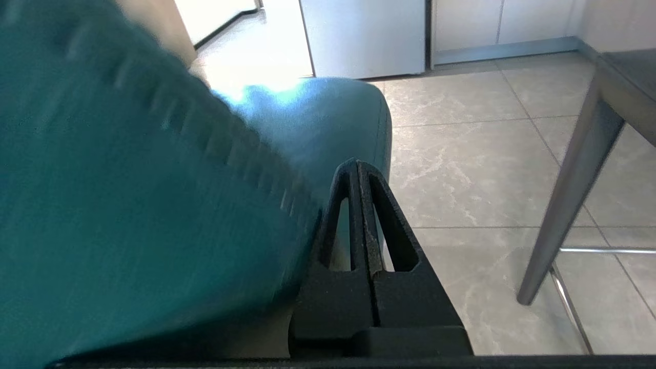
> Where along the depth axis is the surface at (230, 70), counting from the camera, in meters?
It's 2.42 m away.
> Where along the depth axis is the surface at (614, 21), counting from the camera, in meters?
It's 1.39 m away.
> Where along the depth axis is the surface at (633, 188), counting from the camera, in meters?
It's 0.98 m away.
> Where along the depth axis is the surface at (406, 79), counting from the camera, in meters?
It's 1.82 m away.
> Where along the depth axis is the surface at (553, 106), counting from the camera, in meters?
It's 1.38 m away.
